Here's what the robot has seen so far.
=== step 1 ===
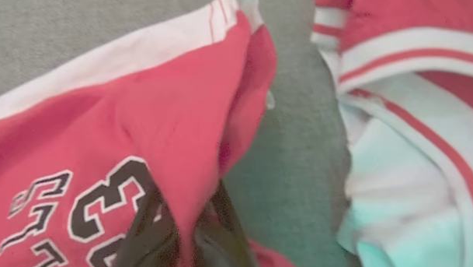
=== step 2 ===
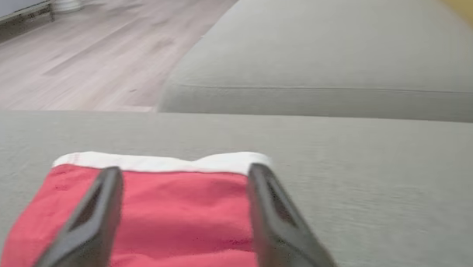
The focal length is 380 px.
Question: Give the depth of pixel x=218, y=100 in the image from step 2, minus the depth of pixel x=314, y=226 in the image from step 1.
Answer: 0.473 metres

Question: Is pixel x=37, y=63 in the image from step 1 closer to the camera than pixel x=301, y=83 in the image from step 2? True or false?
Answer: True

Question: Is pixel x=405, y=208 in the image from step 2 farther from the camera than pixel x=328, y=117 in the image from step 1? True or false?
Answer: True

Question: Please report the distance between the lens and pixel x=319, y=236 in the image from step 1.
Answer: 0.146 metres

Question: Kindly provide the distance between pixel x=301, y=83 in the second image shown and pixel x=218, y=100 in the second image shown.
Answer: 0.130 metres

